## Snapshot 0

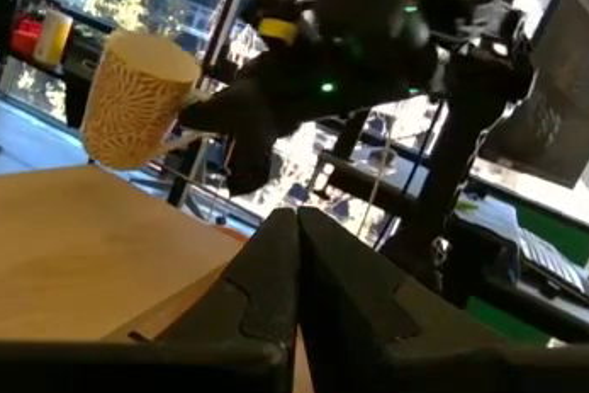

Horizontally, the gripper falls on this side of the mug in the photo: right
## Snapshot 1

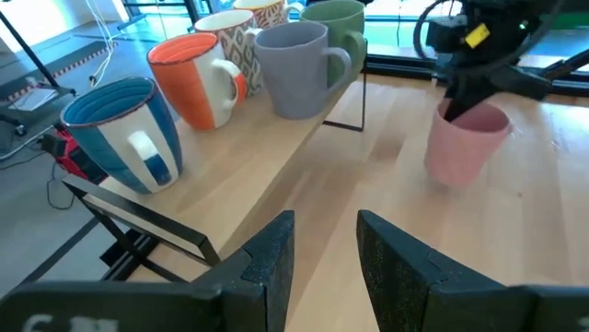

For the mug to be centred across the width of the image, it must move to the right.
